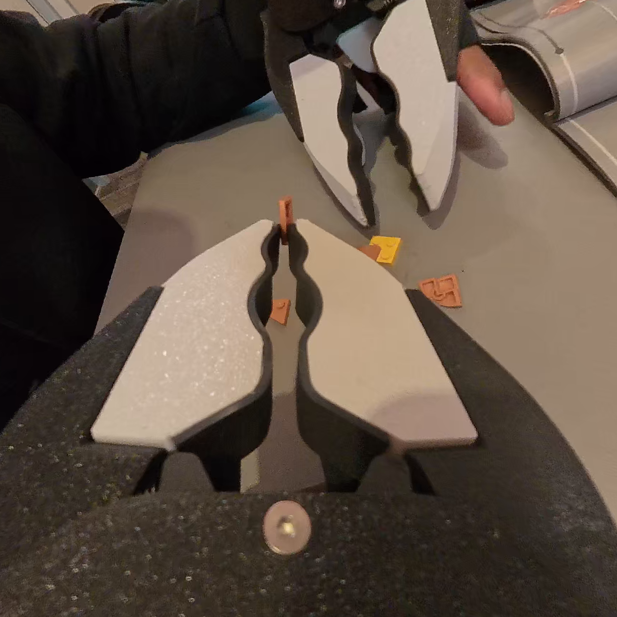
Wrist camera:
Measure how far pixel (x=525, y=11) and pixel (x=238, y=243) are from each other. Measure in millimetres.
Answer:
257 mm.
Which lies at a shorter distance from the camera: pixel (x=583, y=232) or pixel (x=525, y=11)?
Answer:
Pixel (x=583, y=232).
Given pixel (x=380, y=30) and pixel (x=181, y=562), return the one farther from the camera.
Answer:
Pixel (x=380, y=30).
